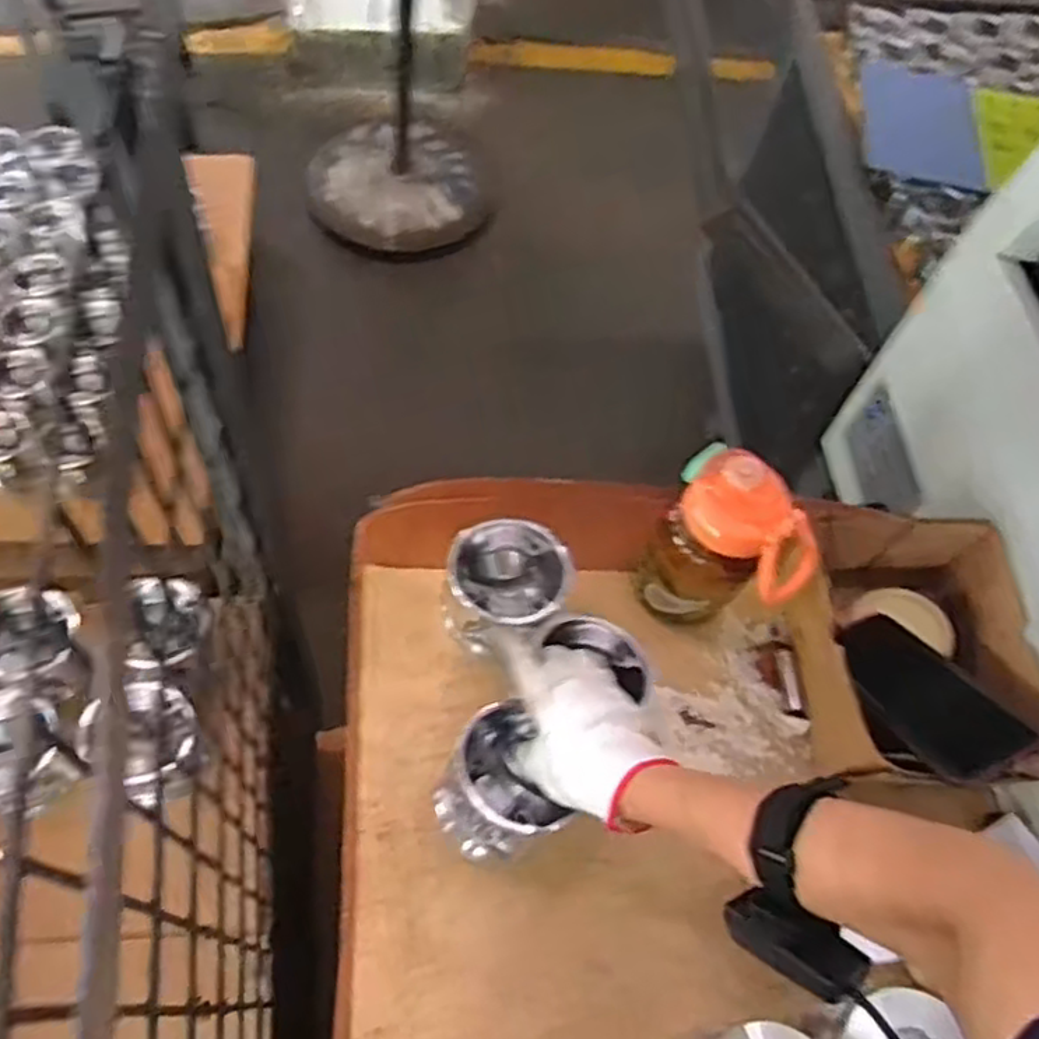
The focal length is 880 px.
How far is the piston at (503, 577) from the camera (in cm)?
70.7
